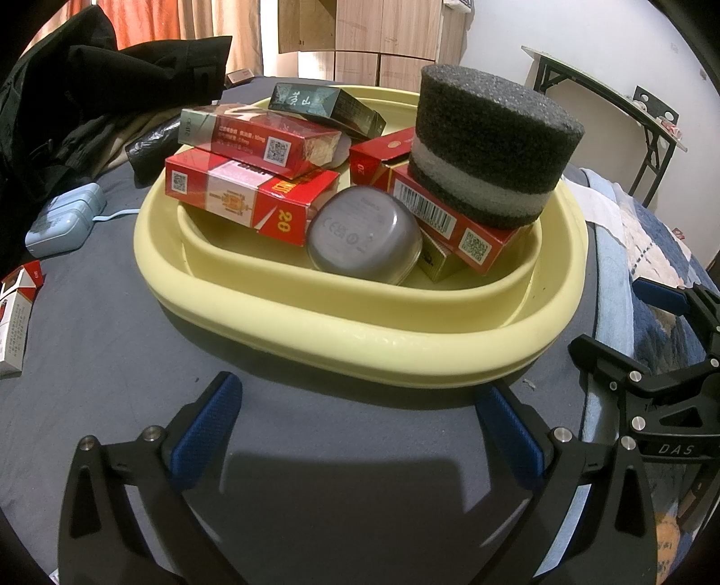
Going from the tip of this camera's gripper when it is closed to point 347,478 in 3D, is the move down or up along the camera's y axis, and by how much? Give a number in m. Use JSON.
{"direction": "down", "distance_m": 0.033}

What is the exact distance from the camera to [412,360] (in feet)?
0.26

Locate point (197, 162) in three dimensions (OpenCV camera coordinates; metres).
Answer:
(-0.083, -0.072, 0.116)

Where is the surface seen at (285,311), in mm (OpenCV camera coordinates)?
(-22, 4, 85)

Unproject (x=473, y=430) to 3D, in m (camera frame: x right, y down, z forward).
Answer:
(0.049, 0.055, 0.098)

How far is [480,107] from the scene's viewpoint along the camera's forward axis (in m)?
0.06

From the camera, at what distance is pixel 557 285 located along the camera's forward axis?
9.9 cm

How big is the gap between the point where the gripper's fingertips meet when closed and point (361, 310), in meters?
0.04

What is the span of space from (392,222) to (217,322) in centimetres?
7.6

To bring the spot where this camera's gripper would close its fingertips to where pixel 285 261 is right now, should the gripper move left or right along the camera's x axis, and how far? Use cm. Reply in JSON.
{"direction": "left", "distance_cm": 3.5}

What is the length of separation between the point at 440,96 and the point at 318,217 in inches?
2.83

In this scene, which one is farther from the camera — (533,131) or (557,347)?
(557,347)

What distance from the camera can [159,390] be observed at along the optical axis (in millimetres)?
101

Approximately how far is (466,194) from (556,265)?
6.7 cm

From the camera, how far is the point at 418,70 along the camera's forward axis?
1.10 meters

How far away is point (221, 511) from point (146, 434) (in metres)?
0.04

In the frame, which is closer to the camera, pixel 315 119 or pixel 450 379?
pixel 450 379

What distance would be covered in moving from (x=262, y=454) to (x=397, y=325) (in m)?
0.07

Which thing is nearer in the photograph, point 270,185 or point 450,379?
point 450,379

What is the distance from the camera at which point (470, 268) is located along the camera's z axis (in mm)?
130

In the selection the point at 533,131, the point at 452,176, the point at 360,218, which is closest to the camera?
the point at 533,131

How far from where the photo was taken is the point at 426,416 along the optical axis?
0.10m

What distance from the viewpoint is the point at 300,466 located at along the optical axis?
0.294 feet

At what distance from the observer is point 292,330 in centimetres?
8.3

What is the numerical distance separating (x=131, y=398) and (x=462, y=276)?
0.579 ft

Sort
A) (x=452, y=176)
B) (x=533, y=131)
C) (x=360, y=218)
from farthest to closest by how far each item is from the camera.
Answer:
1. (x=360, y=218)
2. (x=452, y=176)
3. (x=533, y=131)

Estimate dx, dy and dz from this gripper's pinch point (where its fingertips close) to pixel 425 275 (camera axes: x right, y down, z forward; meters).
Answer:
(0.035, -0.045, 0.001)
